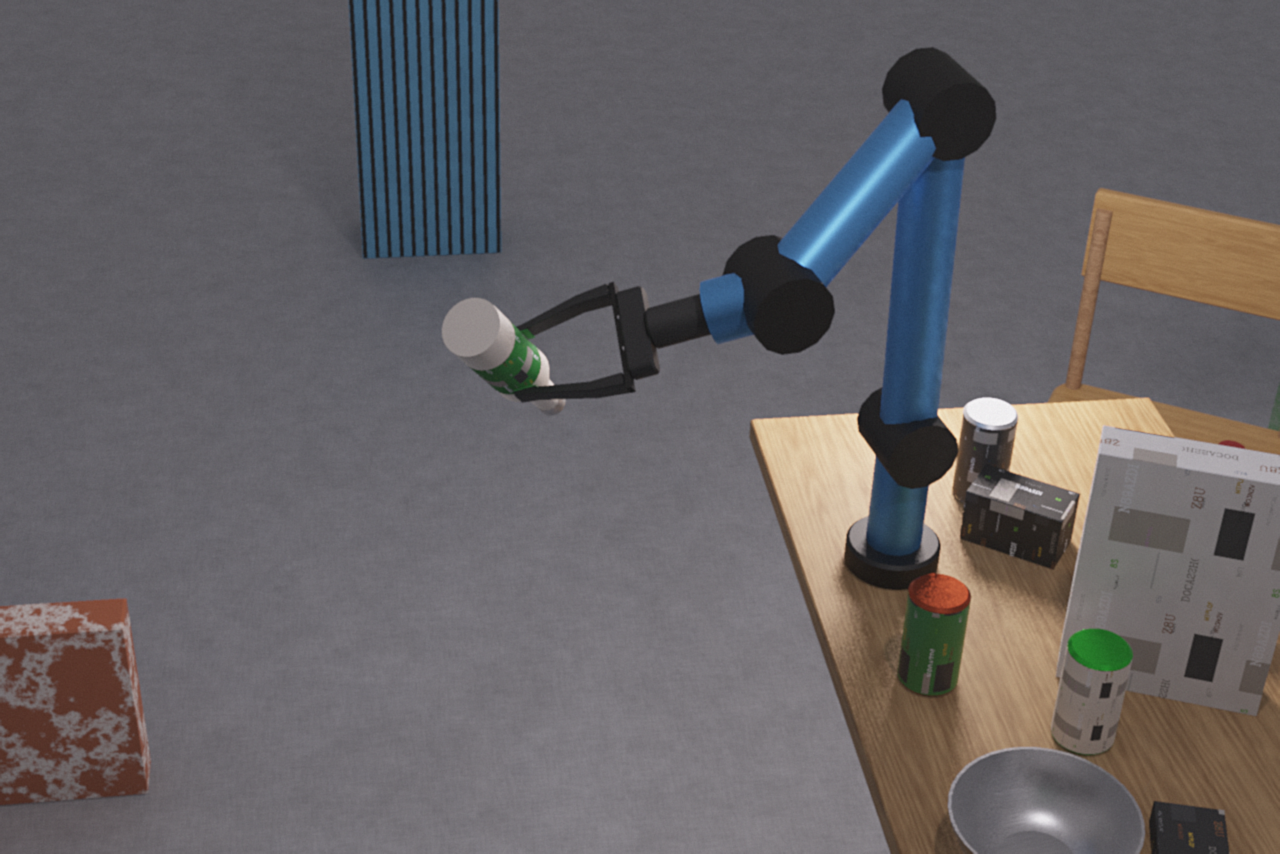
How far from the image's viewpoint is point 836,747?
3.39 metres

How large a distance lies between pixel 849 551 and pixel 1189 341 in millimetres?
2587

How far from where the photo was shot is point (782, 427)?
98.83 inches

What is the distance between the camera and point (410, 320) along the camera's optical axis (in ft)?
14.95

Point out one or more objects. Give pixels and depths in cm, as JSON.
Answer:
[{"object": "box", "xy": [1182, 566], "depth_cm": 199.7}]

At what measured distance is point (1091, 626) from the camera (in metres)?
2.07

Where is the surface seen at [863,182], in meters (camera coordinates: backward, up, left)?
(-1.898, 0.239, -0.219)

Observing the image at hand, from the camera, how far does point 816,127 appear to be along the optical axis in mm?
5515

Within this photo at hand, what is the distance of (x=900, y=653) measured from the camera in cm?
208.7

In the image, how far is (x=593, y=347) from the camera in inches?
176.43

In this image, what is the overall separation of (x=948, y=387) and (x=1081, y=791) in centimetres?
251.8

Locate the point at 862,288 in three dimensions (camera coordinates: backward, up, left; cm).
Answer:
(-474.9, 33.9, -54.4)

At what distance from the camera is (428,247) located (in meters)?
4.80

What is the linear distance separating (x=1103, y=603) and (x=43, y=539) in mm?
2428

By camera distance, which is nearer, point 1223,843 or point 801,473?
point 1223,843

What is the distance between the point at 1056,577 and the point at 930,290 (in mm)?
432

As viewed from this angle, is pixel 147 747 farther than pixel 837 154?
No

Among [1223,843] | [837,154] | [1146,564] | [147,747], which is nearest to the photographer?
[1223,843]
